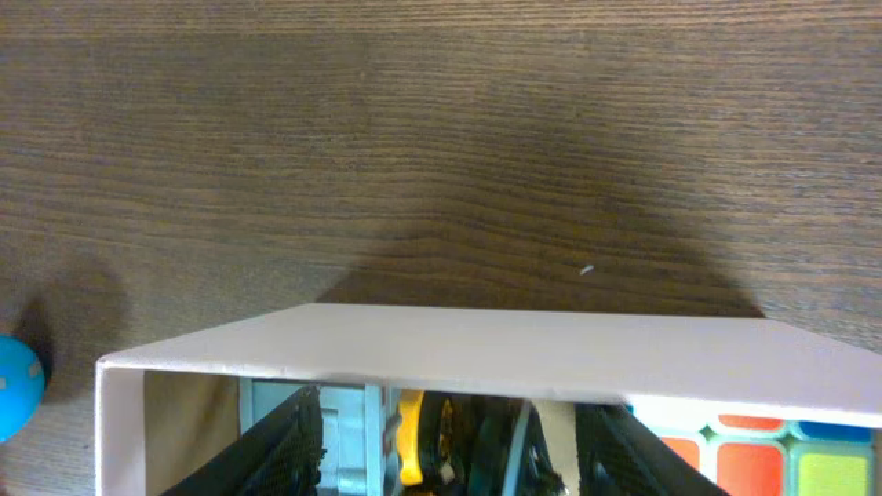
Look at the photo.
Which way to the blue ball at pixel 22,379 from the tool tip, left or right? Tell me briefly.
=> Left for the blue ball at pixel 22,379.
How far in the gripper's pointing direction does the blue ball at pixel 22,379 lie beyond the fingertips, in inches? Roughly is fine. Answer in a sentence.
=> That'd be 4in.
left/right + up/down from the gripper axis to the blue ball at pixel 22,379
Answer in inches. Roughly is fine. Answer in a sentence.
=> The gripper should go 8in left and 3in down.
